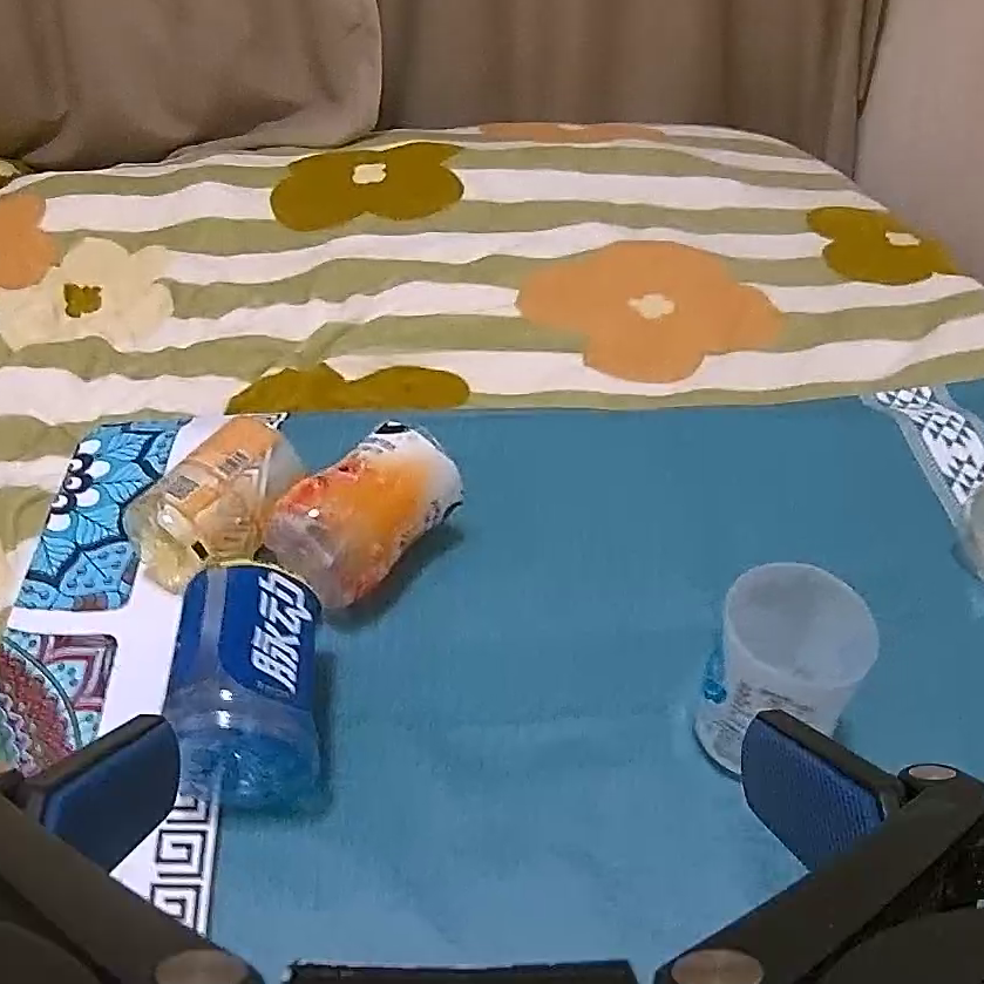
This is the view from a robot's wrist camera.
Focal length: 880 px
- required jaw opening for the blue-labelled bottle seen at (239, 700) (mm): 56
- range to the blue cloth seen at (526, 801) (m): 0.338
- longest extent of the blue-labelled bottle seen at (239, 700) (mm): 98
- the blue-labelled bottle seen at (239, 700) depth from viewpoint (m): 0.304
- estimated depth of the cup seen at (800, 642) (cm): 32.1
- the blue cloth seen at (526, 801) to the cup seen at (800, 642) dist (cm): 12.6
